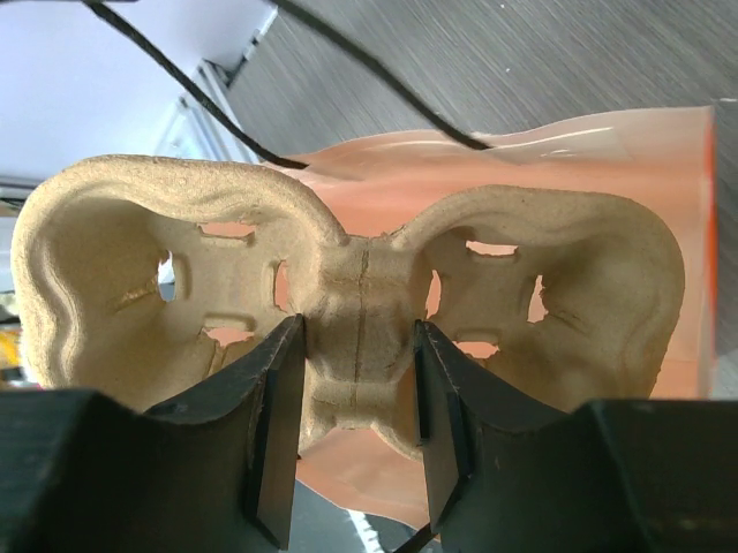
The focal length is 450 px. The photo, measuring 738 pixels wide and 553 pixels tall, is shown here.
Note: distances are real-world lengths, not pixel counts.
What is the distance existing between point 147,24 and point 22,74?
0.523 ft

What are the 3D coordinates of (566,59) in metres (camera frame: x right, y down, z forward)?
(0.156, -0.173, 0.356)

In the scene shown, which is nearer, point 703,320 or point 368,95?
point 703,320

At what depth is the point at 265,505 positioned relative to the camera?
8.1 centimetres

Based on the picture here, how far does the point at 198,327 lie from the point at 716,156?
1.119 feet

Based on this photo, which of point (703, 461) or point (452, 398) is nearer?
point (703, 461)

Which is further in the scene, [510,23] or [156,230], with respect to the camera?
[510,23]

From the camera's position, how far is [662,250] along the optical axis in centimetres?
13.9

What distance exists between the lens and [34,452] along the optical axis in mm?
32

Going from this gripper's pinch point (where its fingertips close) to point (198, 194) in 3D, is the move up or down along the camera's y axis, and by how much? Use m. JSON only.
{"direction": "up", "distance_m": 0.041}

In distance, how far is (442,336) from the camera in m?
0.12

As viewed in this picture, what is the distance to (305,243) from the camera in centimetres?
15.2

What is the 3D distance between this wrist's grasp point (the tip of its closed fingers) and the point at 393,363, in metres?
0.01

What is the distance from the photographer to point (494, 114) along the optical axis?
0.39 metres

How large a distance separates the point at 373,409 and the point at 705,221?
271mm

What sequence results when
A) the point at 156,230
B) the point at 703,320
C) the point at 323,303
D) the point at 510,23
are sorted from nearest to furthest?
the point at 323,303 < the point at 156,230 < the point at 703,320 < the point at 510,23

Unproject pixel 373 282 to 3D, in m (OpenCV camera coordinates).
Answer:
(0.001, 0.002, 0.140)

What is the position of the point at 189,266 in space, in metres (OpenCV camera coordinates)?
(-0.071, -0.004, 0.177)

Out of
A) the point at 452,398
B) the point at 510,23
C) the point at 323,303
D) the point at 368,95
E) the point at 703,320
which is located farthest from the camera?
the point at 368,95

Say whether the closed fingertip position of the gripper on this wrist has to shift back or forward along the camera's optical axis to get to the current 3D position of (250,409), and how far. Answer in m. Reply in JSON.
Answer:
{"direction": "back", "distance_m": 0.073}

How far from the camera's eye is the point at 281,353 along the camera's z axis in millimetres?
108

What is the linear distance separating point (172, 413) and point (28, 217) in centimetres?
9.8

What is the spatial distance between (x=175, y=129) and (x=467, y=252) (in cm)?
66.7

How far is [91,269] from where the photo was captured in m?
0.15

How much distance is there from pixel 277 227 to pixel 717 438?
152 millimetres

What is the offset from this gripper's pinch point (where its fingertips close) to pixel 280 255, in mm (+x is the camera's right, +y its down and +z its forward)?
(-32, -26, 24)

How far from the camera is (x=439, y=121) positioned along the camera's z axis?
0.43m
